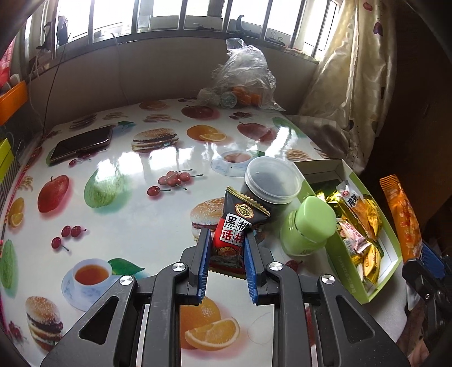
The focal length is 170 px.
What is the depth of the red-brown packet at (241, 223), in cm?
12.5
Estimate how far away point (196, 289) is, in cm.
6.9
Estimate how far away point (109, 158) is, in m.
0.26
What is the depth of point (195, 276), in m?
0.07
